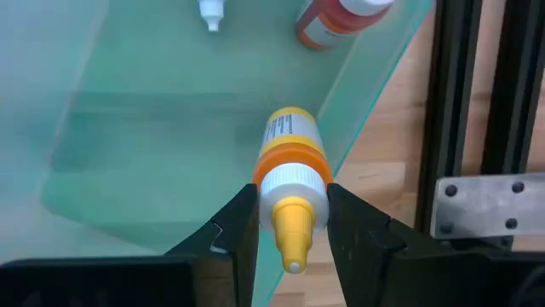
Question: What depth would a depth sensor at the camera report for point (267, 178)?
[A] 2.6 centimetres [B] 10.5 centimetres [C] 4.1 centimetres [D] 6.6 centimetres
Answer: B

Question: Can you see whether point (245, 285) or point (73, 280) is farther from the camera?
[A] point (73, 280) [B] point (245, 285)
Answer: B

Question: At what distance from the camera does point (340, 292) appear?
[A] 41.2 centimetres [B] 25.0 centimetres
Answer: B

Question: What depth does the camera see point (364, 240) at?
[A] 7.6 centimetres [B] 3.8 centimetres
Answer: A

